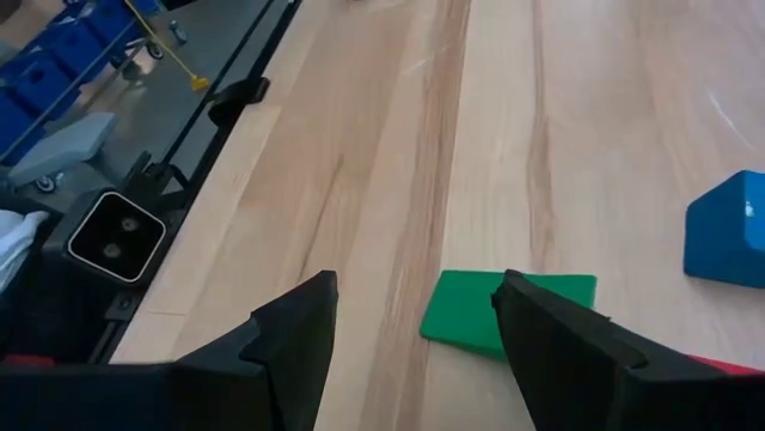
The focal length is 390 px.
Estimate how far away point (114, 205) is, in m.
0.222
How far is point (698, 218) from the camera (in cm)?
13.6
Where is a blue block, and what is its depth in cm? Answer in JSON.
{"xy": [727, 228], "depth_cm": 12.1}
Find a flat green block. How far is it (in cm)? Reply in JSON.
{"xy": [466, 308], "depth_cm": 14.9}
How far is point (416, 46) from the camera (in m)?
0.278
